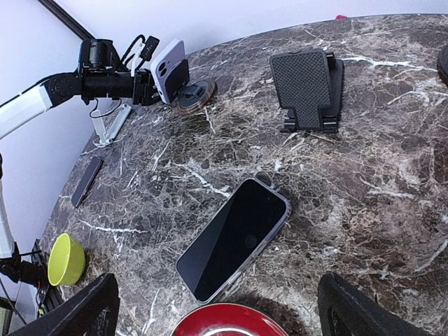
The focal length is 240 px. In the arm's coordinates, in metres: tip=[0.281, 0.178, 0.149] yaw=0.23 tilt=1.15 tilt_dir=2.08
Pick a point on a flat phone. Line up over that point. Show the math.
Flat phone: pixel (234, 239)
Where the gripper would land: (298, 299)
Gap right in the picture ~ -0.060 m
Gap up in the picture ~ 0.074 m
Picture right, in the arm's axes = (cos(yaw), sin(yaw)) = (cos(0.23), sin(0.23)) = (0.974, 0.228)
Picture up, in the arm's axes = (-sin(yaw), cos(yaw)) = (-0.228, 0.974)
Move = gap right * picture right + gap up * picture up = -0.060 * (0.974, 0.228) + 0.074 * (-0.228, 0.974) = (-0.075, 0.058) m
New position = tip + move = (0.281, 0.178) + (-0.075, 0.058) = (0.206, 0.236) m
Length of the move = sqrt((-0.075)**2 + 0.058**2) = 0.095 m
Lined up already (within 0.02 m)? 0.095 >= 0.02, so no
